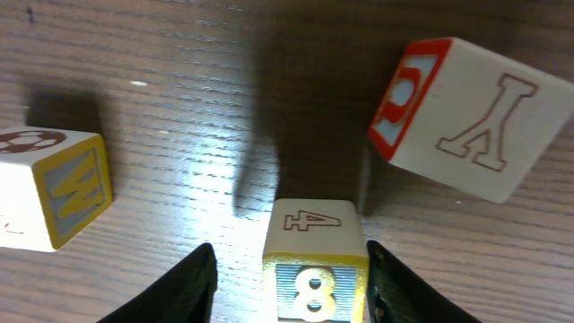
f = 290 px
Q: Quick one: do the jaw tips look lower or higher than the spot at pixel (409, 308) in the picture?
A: The jaw tips are higher in the picture.
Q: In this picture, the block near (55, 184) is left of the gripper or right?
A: Left for the block near (55, 184).
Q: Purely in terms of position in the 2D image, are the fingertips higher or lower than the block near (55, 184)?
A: The fingertips are lower in the 2D image.
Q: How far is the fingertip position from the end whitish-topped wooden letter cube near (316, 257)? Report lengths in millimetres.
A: Around 22 millimetres, I'd say.
